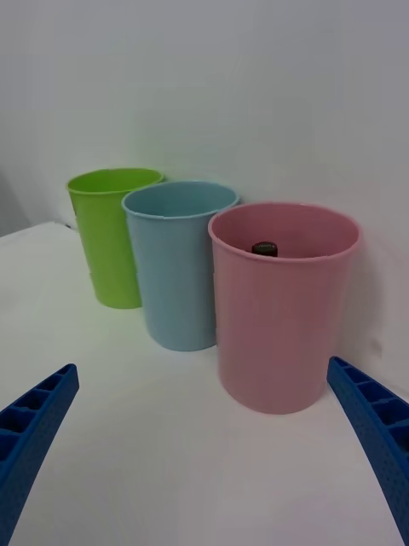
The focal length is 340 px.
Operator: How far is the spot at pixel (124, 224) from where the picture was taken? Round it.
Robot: I'd estimate 53 centimetres.
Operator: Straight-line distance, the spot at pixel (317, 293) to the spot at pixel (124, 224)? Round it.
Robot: Estimated: 32 centimetres.
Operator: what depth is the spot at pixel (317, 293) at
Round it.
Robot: It's 32 centimetres away.
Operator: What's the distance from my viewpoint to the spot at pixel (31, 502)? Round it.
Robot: The depth is 33 centimetres.
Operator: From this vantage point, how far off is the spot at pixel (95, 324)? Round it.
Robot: Looks like 58 centimetres.
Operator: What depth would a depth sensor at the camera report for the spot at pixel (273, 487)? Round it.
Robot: Roughly 34 centimetres from the viewpoint.
